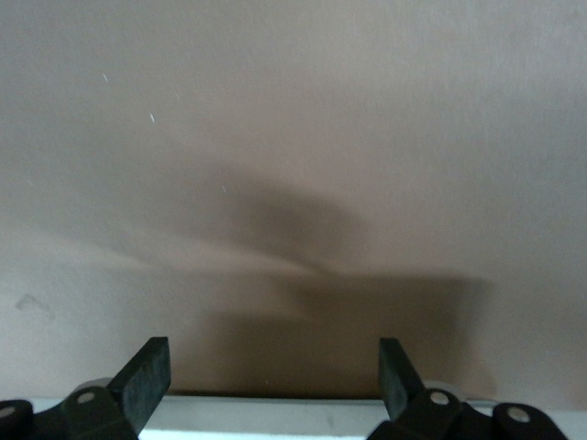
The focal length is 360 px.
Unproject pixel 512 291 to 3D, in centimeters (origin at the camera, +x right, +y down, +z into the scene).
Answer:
(12.4, 3.9, 20.3)

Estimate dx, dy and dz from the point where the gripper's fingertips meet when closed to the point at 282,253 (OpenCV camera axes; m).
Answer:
(0.003, -0.046, 0.037)

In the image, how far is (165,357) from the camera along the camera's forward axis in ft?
0.484

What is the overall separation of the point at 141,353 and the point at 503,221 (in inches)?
6.98

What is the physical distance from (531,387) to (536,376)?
12 millimetres

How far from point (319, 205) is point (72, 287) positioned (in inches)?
6.74

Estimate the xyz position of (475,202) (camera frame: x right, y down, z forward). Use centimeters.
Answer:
(8.9, -1.1, 17.5)

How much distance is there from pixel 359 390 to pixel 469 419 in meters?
0.173

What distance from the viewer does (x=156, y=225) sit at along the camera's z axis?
198mm

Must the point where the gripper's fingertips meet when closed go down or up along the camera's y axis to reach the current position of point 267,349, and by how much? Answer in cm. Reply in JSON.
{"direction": "down", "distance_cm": 2.5}

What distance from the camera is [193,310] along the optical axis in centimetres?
23.1

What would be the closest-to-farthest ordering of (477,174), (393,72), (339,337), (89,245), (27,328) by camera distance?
(393,72)
(477,174)
(89,245)
(339,337)
(27,328)

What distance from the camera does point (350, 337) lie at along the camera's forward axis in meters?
0.233

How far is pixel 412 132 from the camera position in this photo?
16.0 centimetres

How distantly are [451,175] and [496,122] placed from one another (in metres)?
0.029

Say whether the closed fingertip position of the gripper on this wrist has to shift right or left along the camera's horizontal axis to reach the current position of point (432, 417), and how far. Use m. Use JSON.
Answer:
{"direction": "right", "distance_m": 0.048}

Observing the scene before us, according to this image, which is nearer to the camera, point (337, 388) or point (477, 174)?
point (477, 174)

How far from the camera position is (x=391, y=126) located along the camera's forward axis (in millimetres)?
159

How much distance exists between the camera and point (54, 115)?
169 millimetres

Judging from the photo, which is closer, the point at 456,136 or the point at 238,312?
the point at 456,136

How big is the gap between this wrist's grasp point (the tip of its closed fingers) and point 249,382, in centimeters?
11.9

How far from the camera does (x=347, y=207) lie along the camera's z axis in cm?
18.2

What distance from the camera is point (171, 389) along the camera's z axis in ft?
0.915

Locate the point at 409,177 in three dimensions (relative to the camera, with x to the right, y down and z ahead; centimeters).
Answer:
(5.5, -2.2, 17.1)

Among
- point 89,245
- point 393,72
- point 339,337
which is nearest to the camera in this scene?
point 393,72

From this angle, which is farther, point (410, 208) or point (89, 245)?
point (89, 245)

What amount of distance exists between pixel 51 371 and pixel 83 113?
0.734 feet
